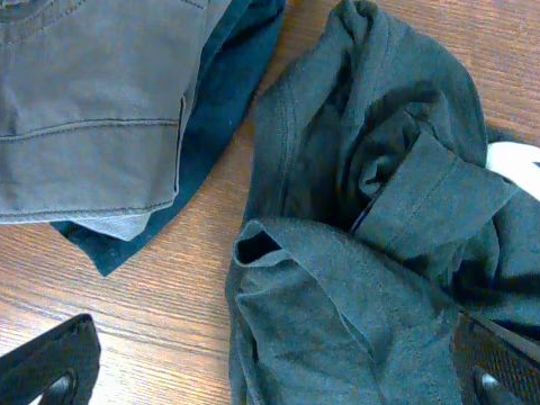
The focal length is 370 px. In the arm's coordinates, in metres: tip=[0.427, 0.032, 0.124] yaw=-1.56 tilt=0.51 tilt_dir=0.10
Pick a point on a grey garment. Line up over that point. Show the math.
Grey garment: at (57, 78)
Going straight down, the gripper lands at: (284, 277)
Offset right in the image: about -0.090 m
Offset up in the image: about 0.086 m
Image right, in the arm's axes = (cos(yaw), sin(yaw)) = (cos(-1.56), sin(-1.56)) = (0.011, -1.000)
Image up, in the arm's axes = (-sin(yaw), cos(yaw)) = (1.000, 0.011)
Move = offset right * image right + offset up * image up = -0.090 * (0.011, -1.000) + 0.086 * (1.000, 0.011) = (0.085, 0.091) m
Target = tip + move = (0.427, 0.032) + (0.085, 0.091) = (0.512, 0.123) m
Length of the move = sqrt(0.085^2 + 0.091^2) = 0.125 m
Lined up before moving (within 0.02 m)? 0.125 >= 0.02, so no
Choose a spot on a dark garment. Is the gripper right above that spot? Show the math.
Dark garment: at (243, 39)
Going straight down, the gripper lands at: (284, 277)
Offset right in the image: about -0.026 m
Offset up in the image: about 0.134 m
Image right, in the arm's axes = (cos(yaw), sin(yaw)) = (cos(-1.56), sin(-1.56)) = (0.011, -1.000)
Image up, in the arm's axes = (-sin(yaw), cos(yaw)) = (1.000, 0.011)
Move = offset right * image right + offset up * image up = -0.026 * (0.011, -1.000) + 0.134 * (1.000, 0.011) = (0.134, 0.027) m
Target = tip + move = (0.427, 0.032) + (0.134, 0.027) = (0.561, 0.059) m
Length of the move = sqrt(0.134^2 + 0.027^2) = 0.137 m
Lined up (within 0.02 m)? 0.137 >= 0.02, so no
